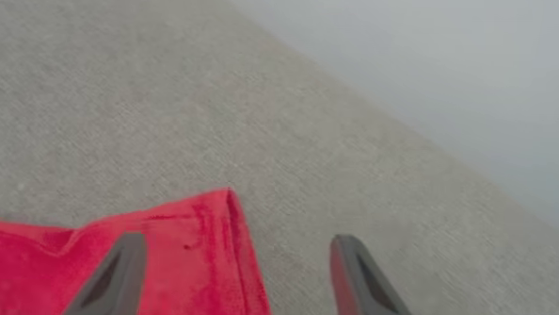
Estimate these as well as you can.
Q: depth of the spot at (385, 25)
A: Close to 18.4 inches.
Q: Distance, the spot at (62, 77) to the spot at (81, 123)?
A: approx 1.9 inches
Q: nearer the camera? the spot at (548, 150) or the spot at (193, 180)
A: Going with the spot at (193, 180).
